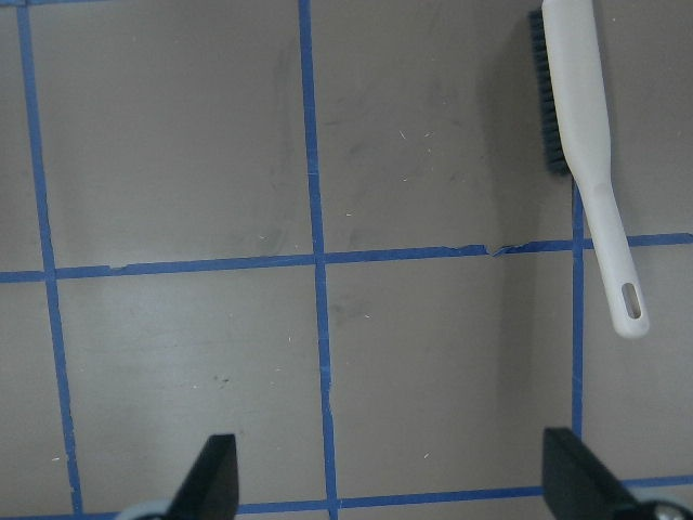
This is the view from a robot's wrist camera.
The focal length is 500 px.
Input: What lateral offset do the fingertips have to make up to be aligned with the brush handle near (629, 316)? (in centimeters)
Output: right: 19.9
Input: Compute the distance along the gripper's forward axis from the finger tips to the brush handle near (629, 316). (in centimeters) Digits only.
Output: 22.3
